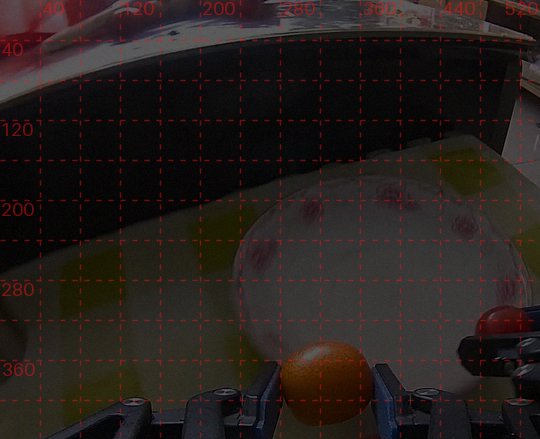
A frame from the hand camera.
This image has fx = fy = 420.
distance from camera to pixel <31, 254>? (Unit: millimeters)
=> Pixel <31, 254> sits about 311 mm away.
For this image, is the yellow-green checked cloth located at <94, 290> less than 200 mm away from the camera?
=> No
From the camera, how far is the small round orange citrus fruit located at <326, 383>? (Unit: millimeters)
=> The camera is 122 mm from the small round orange citrus fruit located at <326, 383>.
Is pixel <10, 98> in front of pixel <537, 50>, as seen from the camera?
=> Yes
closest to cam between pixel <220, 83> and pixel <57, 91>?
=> The closer one is pixel <57, 91>.
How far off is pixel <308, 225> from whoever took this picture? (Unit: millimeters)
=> I'd estimate 291 mm.
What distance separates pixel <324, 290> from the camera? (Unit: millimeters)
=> It's about 259 mm away.
